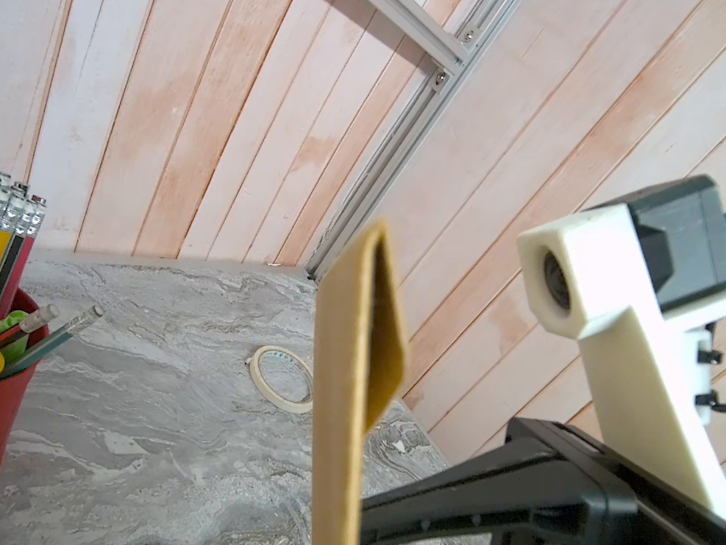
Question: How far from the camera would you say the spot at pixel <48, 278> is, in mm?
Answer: 473

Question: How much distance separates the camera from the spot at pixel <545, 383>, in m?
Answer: 0.691

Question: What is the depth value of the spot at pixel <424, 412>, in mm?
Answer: 784

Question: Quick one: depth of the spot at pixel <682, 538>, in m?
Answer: 0.127

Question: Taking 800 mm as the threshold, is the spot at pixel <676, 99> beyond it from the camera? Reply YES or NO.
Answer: NO

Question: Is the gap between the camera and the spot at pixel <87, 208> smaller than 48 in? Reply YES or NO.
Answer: YES

